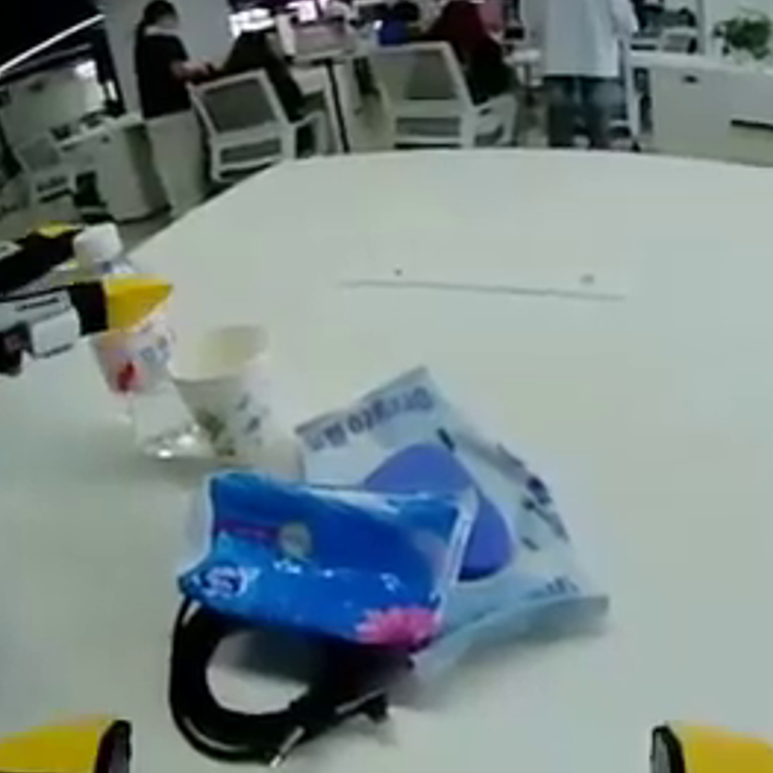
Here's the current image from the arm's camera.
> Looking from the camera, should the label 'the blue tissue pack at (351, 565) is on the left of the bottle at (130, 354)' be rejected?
yes
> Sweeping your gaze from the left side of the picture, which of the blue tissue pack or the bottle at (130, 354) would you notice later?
the blue tissue pack
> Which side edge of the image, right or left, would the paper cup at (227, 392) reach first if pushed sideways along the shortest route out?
left
